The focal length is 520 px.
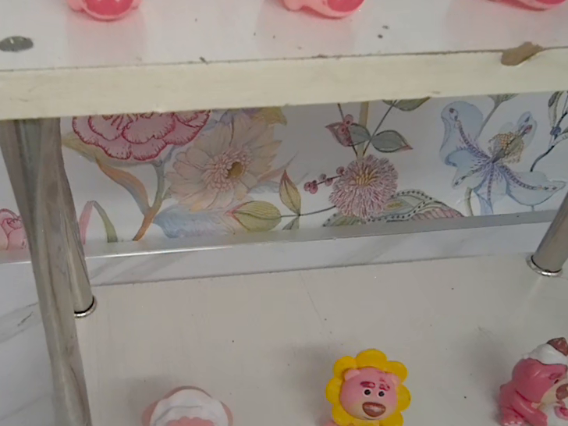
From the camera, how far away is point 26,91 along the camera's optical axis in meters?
0.15

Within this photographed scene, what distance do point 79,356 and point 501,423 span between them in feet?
1.09

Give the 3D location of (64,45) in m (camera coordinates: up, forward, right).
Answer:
(0.051, 0.162, -0.072)

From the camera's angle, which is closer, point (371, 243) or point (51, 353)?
point (51, 353)

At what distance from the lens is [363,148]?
0.70 meters

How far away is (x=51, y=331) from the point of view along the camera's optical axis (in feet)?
0.71

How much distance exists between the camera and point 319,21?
0.20 metres

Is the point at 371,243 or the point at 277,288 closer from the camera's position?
the point at 277,288

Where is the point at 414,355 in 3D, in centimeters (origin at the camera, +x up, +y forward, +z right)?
(-11.3, 47.3, 10.2)

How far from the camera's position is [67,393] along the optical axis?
0.815 feet

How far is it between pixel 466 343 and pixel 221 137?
315 mm

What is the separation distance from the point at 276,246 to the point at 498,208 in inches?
13.33

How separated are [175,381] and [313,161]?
13.83 inches

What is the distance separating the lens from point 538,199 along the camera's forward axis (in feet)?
2.78

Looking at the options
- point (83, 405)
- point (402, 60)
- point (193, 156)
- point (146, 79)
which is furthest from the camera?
point (193, 156)

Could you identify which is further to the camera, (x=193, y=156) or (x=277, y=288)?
(x=193, y=156)

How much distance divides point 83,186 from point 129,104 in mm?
459

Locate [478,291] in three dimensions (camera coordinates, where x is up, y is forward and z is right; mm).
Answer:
(-71, 552, 173)

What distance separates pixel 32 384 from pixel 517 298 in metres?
0.46

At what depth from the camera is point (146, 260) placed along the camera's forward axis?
0.61m

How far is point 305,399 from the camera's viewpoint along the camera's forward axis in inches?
16.43

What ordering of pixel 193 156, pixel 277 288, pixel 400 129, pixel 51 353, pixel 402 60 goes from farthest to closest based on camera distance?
pixel 400 129 > pixel 193 156 > pixel 277 288 > pixel 51 353 > pixel 402 60

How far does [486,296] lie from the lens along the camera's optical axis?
0.55 meters
